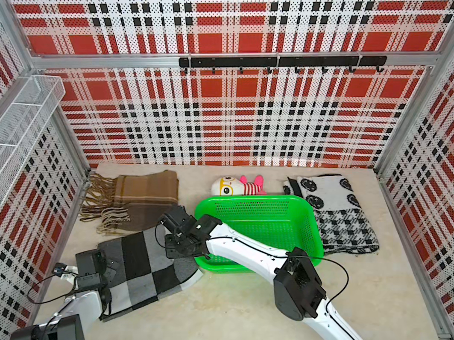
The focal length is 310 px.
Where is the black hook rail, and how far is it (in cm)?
(267, 62), 90.3 cm
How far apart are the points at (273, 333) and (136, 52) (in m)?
0.882
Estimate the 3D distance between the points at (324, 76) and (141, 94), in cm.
59.3
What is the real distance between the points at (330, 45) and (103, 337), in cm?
104.1
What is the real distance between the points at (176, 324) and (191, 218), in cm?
31.8
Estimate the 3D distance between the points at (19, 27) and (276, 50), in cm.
70.9
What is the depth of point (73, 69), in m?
0.951
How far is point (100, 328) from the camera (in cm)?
85.0
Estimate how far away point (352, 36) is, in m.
0.882
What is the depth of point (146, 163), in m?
1.272
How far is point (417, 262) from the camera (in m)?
1.031
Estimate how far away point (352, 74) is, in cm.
98.6
